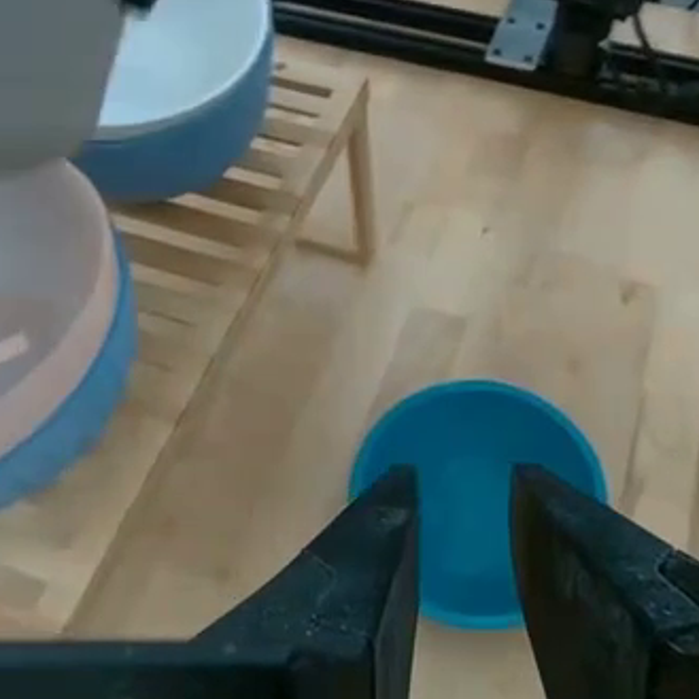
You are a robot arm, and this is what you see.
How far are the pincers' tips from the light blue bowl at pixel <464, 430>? Around 0.353 m, I'd say.
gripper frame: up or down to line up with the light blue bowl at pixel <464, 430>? Shift down.
